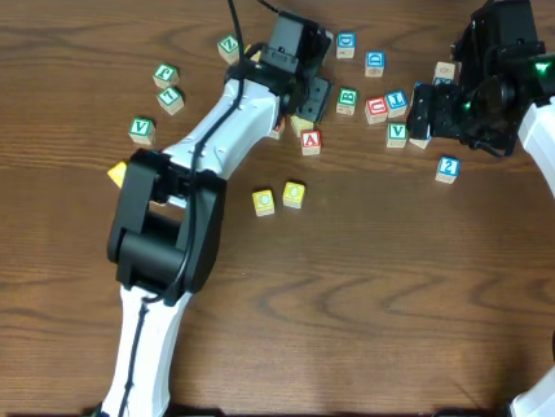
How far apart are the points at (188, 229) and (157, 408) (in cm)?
25.3
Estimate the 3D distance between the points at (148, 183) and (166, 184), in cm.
3.3
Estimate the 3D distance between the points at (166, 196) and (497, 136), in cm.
40.8
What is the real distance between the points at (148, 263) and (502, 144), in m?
0.446
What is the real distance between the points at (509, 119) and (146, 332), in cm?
41.5
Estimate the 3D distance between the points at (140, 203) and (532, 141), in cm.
36.4
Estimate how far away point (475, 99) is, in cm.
66.3
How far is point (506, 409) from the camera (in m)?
0.707
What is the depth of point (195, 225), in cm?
53.6
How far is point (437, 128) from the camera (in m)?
0.710
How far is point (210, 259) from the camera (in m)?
0.588
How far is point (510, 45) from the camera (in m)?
0.598
